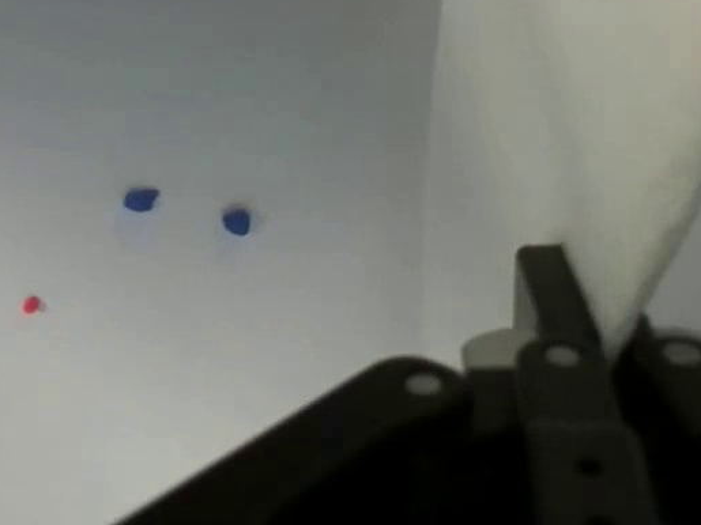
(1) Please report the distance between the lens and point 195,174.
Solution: About 23.3 cm
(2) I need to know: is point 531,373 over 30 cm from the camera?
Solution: No
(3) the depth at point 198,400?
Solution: About 26.1 cm
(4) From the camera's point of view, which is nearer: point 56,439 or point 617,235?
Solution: Point 617,235
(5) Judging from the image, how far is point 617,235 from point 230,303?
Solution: About 12.5 cm
